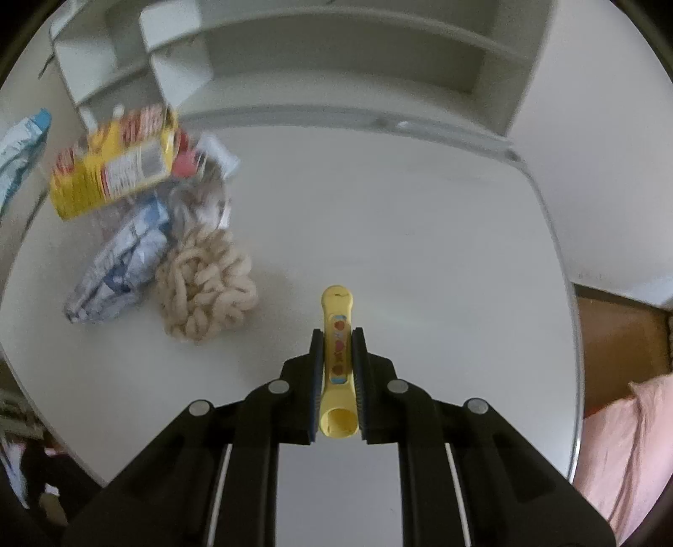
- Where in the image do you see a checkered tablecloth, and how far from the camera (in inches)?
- no checkered tablecloth in this image
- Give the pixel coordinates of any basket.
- can't see any basket
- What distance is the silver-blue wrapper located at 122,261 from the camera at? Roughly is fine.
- 5 inches
